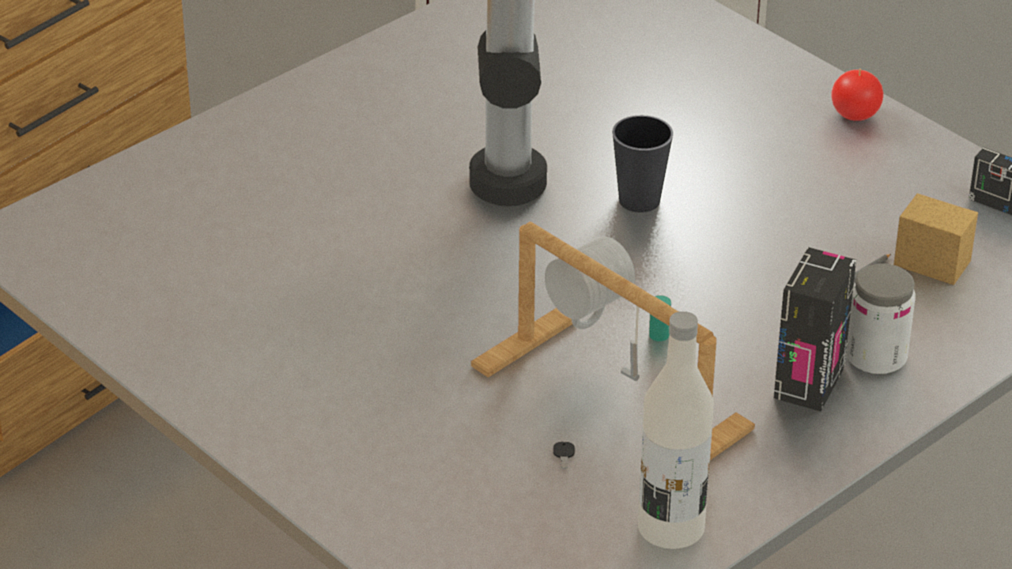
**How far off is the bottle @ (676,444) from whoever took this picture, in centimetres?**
I'd say 292 centimetres.

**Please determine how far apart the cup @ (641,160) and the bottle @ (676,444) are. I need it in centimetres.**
62 centimetres or so.

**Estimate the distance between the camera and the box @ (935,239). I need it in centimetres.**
The depth is 337 centimetres.

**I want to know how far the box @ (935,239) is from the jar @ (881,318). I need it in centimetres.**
Around 22 centimetres.

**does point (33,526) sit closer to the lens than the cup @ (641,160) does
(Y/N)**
N

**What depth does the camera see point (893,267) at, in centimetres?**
Roughly 322 centimetres.

